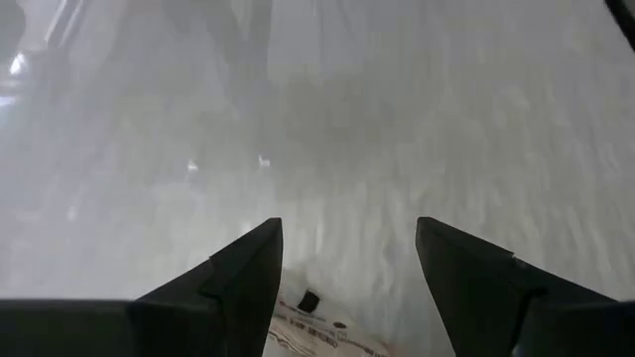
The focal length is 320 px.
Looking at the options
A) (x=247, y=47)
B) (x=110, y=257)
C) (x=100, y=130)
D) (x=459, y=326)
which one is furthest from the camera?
(x=247, y=47)

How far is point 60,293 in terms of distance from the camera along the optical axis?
0.441ft

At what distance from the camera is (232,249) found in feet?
0.264

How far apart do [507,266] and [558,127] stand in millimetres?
125

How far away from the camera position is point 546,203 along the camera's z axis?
0.462 feet

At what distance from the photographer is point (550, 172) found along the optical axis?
5.80 inches

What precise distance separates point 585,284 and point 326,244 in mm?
104

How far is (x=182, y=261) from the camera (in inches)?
5.43

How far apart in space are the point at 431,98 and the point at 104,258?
17.4 centimetres

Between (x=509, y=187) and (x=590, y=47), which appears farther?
(x=590, y=47)

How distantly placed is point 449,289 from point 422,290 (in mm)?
47

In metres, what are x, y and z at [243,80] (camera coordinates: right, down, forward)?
(-0.043, -0.057, 0.181)

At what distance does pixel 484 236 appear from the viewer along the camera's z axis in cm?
13.6

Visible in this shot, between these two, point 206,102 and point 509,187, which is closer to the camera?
point 509,187

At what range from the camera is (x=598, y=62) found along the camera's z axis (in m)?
0.174

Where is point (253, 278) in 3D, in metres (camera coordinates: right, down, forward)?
(-0.016, 0.023, 0.076)

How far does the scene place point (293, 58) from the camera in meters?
0.187

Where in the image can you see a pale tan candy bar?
[322, 335]
